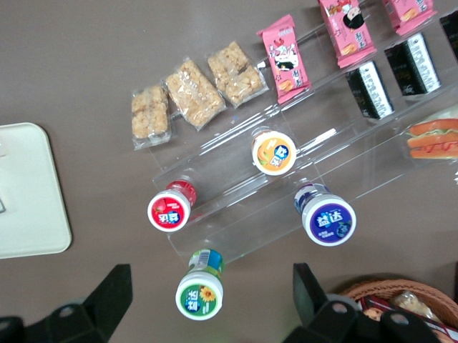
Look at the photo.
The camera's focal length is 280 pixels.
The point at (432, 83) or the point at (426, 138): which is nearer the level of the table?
point at (432, 83)
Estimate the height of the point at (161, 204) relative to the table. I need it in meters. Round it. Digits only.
0.17
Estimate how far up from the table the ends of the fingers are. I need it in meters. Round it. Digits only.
0.38
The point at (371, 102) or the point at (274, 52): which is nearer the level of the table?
point at (274, 52)
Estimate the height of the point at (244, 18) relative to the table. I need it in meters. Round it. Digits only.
0.00
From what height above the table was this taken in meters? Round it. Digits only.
0.52
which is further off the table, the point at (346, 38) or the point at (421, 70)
point at (421, 70)
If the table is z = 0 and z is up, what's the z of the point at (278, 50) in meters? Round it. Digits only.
0.07
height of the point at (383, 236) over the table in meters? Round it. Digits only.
0.00
